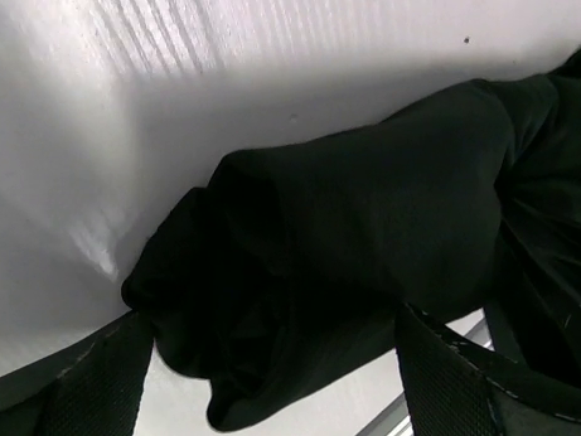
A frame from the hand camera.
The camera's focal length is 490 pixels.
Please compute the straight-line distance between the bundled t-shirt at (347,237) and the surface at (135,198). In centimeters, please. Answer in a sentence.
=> The distance is about 5.9 cm.
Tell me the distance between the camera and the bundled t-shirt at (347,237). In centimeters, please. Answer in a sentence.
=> That's 14.0 cm.
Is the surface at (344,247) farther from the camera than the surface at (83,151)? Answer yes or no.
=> Yes
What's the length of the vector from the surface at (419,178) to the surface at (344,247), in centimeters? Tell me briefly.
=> Just about 3.6 cm.
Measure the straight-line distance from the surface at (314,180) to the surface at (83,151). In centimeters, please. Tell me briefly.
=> Estimated: 5.9 cm.
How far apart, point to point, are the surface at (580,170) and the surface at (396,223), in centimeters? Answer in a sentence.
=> I'd say 11.7 cm.
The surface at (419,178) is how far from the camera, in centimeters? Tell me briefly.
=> 15.5 cm or so.
